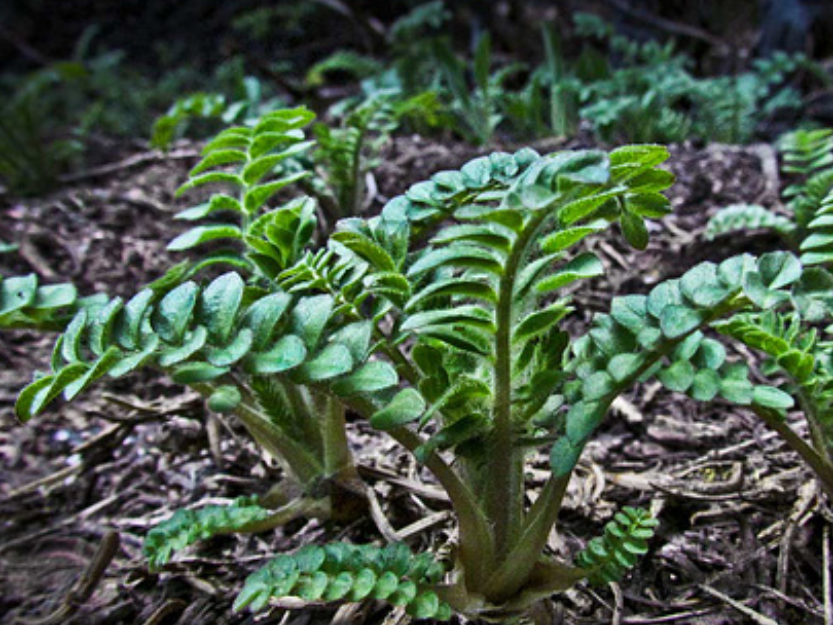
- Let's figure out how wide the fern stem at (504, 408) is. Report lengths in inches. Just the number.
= 0.3
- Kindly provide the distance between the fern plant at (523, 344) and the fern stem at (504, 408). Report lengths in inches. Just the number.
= 1.1
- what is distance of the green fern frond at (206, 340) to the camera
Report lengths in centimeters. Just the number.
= 31.0
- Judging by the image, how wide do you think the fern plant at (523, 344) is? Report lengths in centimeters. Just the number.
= 19.5
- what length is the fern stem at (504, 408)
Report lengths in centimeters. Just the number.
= 14.4
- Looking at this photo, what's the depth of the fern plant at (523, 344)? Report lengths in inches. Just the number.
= 13.9
